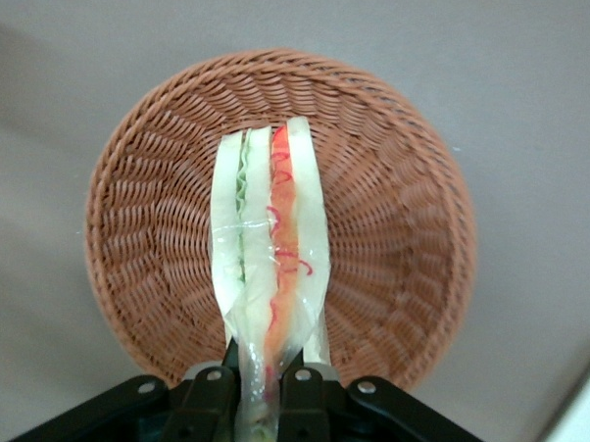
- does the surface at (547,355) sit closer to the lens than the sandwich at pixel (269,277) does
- no
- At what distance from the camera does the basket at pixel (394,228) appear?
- ~31 cm
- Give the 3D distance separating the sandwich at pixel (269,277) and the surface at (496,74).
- ~25 cm
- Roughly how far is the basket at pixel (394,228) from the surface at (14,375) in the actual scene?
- ~42 cm
